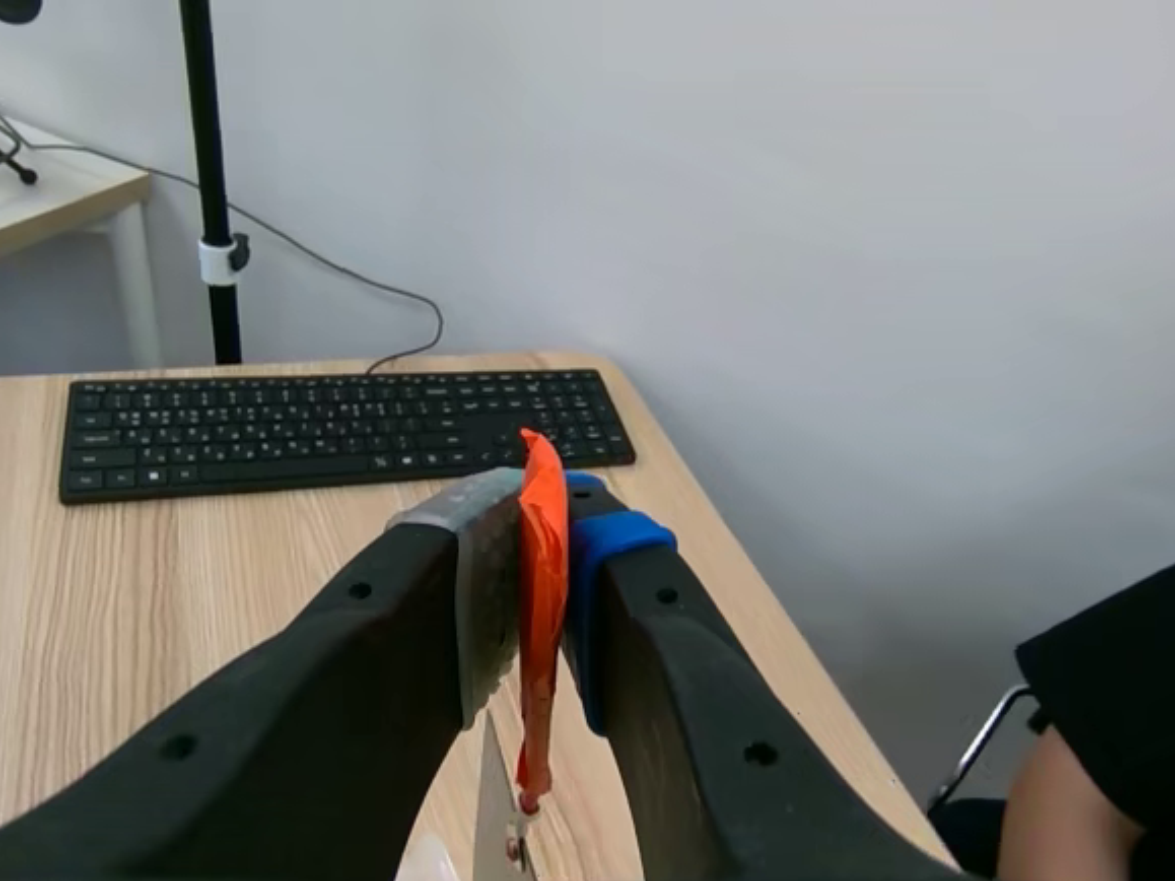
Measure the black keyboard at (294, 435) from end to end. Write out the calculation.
Actual size: about 40.8 cm
Edge pixels: (64, 443), (621, 425)
Size in the image = sqrt((621 - 64)^2 + (443 - 425)^2) = 557 px
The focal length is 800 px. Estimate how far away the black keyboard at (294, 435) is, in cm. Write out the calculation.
Depth = focal length * actual size / size in the image = 800 * 40.8 / 557 = 58.6 cm
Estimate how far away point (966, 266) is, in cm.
63.0
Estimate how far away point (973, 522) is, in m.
0.762
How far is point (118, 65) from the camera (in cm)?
74.1
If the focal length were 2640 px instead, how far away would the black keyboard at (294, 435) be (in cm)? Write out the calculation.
Depth = focal length * actual size / size in the image = 2640 * 40.8 / 557 = 193.4 cm
